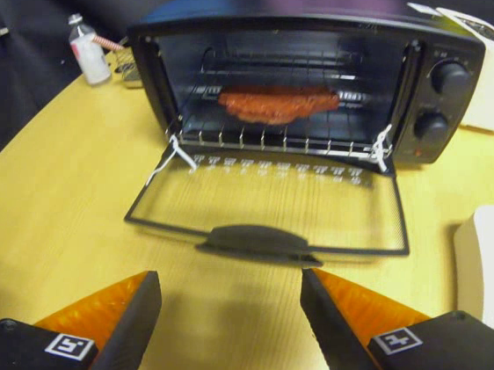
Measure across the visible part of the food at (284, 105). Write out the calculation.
True size: about 12.9 cm
Edge pixels: (221, 105), (338, 105)
Size in pixels = 338 - 221 = 117 px
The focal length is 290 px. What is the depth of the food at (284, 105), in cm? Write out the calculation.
Distance from the camera = focal length * true size / size in pixels = 290 * 12.9 / 117 = 32.0 cm
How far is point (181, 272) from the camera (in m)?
0.260
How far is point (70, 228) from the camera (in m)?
0.316
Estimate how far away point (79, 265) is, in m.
0.276
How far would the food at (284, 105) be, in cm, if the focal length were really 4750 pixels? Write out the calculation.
Distance from the camera = focal length * true size / size in pixels = 4750 * 12.9 / 117 = 523.7 cm
